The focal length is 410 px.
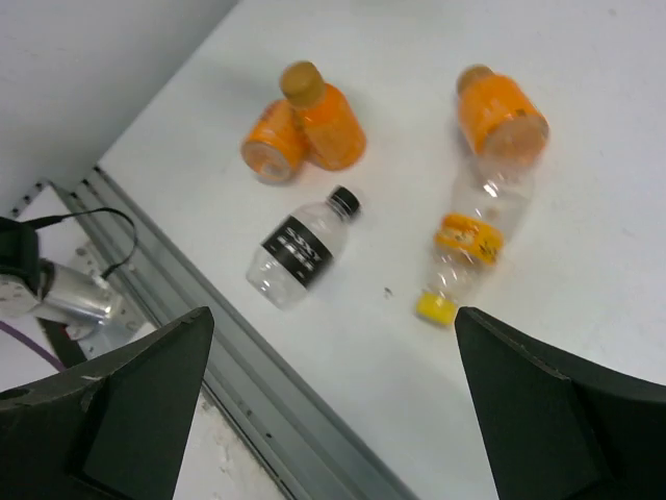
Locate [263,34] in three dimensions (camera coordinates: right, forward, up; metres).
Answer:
(-0.118, 0.646, 0.346)

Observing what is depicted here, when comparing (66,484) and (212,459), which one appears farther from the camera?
(212,459)

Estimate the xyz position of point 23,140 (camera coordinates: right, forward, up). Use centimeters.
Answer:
(-52.5, 67.5, 18.8)

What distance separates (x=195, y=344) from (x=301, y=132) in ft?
1.094

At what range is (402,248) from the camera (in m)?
0.404

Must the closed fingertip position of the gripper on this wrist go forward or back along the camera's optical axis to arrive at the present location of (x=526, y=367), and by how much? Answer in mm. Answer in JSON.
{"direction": "back", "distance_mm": 55}

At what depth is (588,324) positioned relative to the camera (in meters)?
0.316

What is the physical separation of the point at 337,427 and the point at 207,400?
145 mm

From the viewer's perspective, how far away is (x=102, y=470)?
3.19 inches

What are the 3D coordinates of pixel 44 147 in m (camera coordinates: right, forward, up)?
(-0.509, 0.700, 0.182)

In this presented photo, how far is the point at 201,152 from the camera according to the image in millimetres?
586

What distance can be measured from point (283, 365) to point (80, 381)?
1.093 feet

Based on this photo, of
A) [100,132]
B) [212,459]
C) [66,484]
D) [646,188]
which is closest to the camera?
[66,484]

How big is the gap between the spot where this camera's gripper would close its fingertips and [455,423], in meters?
0.230

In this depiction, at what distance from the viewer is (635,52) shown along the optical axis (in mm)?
394

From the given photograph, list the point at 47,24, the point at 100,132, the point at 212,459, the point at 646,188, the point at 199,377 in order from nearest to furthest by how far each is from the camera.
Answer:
the point at 199,377 → the point at 646,188 → the point at 212,459 → the point at 47,24 → the point at 100,132

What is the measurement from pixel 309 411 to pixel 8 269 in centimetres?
32.5

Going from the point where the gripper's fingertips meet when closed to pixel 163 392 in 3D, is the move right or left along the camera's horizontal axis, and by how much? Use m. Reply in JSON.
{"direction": "left", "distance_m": 0.045}

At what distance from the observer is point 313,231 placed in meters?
0.392

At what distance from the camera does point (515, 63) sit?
44.2cm

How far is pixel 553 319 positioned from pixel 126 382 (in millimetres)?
325

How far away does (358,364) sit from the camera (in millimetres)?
375

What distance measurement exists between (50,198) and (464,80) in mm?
680

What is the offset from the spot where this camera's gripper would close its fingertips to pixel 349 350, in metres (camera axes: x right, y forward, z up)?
(0.012, 0.235, -0.068)

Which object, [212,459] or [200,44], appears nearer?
[212,459]

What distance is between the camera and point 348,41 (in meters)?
0.562

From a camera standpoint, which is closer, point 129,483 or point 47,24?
point 129,483
